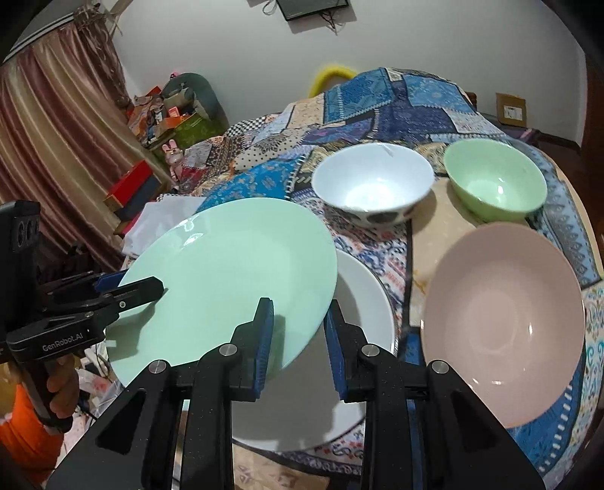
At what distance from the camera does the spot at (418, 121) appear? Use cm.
40.8 cm.

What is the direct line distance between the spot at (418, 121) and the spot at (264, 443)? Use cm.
59.3 cm.

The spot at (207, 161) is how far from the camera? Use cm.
99.4 cm.

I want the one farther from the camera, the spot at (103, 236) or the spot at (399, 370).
The spot at (103, 236).

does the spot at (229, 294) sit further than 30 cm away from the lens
No.

